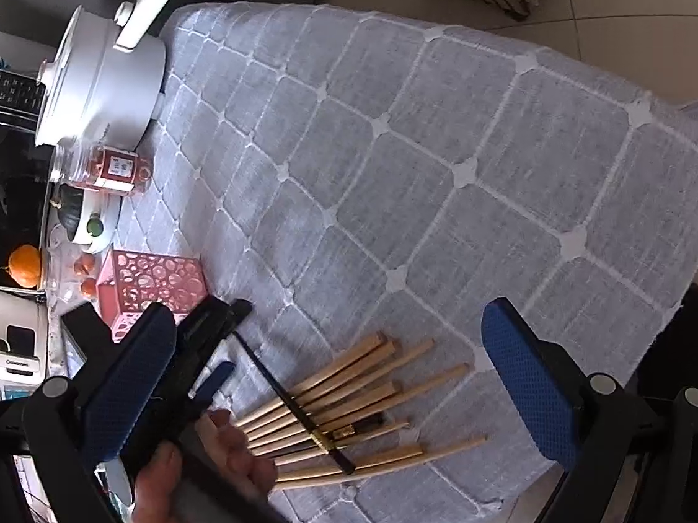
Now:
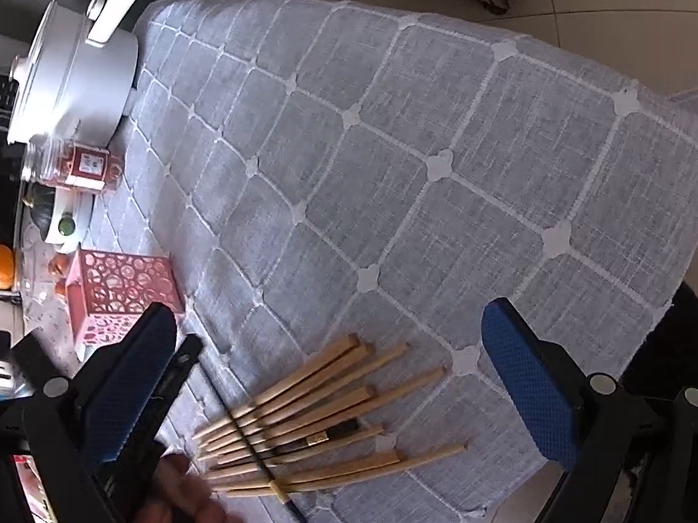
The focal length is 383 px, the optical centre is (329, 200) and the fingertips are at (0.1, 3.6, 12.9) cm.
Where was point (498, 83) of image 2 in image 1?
[519, 95]
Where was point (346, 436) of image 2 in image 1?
[371, 430]
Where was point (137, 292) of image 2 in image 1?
[168, 292]
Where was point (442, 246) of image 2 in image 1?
[467, 248]
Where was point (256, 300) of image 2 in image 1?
[287, 299]
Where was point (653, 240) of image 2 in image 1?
[663, 244]
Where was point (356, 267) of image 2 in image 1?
[385, 268]
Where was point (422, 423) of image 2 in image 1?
[444, 418]
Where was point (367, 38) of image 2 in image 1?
[396, 48]
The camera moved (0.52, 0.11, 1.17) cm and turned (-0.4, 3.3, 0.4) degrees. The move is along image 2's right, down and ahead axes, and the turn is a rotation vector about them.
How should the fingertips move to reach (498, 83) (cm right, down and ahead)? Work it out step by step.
Match in image 1: (519, 95)
Lens distortion: too large to triangulate
Depth by eye ≈ 17.0 cm
Right of the camera ≈ 8.3 cm
Down from the camera ≈ -5.8 cm
Offset = (right, down, depth) − fingertips = (8.3, -5.8, 17.0) − (0.1, 3.6, 12.9) = (8.2, -9.4, 4.1) cm
Would closing now pinch that exact spot? no
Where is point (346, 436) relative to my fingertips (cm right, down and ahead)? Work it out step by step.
Match in image 1: (371, 430)
Lens distortion: large, but it has little effect on this depth
Without the rotation = (371, 430) rotated by (0.4, -3.3, -0.4) degrees = (350, 425)
Disparity in y = 425 − 436 = -11 px
Pixels from centre = 425 − 200 = 225 px
Depth = (focal length × move down − pixels from centre × move ahead) / disparity = (383 × 0.11 − 225 × 1.17) / (-11) = (42.13 − 263.25) / (-11) = -221.12 / (-11) = 20.1 cm
Right of the camera ≈ 1.0 cm
Down from the camera ≈ 14.4 cm
Offset = (right, down, depth) − fingertips = (1.0, 14.4, 20.1) − (0.1, 3.6, 12.9) = (0.9, 10.8, 7.2) cm
Would closing now pinch that exact spot? no
